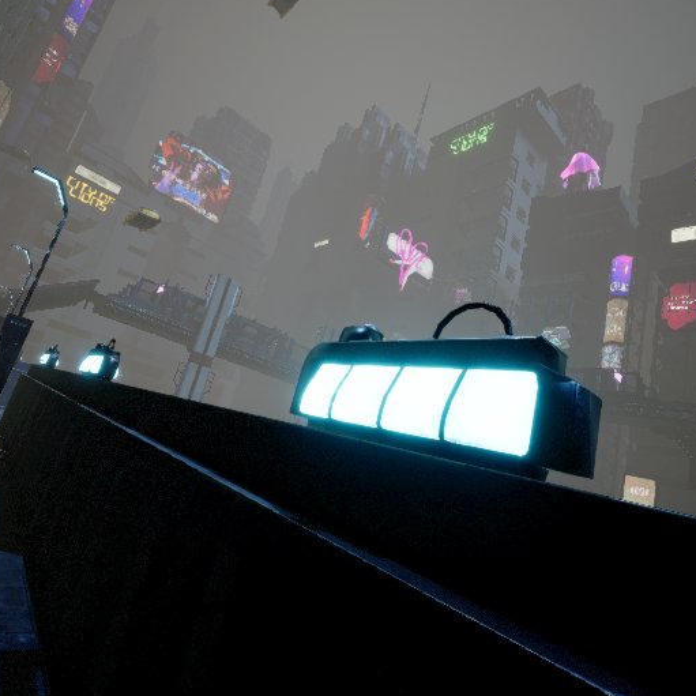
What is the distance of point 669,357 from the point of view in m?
45.8

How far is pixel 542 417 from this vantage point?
1.26 m

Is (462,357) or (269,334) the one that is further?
(269,334)

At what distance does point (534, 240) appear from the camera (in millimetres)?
64111

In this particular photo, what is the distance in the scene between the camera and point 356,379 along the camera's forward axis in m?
1.85

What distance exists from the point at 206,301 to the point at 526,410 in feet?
142

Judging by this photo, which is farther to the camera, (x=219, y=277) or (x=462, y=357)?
(x=219, y=277)

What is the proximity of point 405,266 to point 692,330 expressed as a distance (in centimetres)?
4302

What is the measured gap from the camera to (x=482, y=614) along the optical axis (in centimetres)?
112

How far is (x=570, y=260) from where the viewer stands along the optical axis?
2315 inches

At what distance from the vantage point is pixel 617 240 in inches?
2213

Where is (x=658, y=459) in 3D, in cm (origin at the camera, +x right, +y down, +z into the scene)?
(3090, 1113, 4488)

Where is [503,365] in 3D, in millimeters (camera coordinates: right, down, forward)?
(490, 56, 1405)

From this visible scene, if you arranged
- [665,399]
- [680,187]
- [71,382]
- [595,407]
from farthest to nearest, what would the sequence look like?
[680,187]
[665,399]
[71,382]
[595,407]

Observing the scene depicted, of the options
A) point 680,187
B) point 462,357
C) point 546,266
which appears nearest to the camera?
point 462,357

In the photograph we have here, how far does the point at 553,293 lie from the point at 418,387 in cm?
6508

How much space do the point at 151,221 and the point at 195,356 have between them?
13.5 m

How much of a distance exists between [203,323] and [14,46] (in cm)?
5012

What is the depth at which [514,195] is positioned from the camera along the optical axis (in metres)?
78.8

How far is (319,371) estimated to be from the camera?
2.08m

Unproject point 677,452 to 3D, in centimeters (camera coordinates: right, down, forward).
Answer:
(3290, 1047, 4506)

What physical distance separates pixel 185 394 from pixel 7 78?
237ft

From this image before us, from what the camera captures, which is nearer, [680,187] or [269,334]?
[269,334]
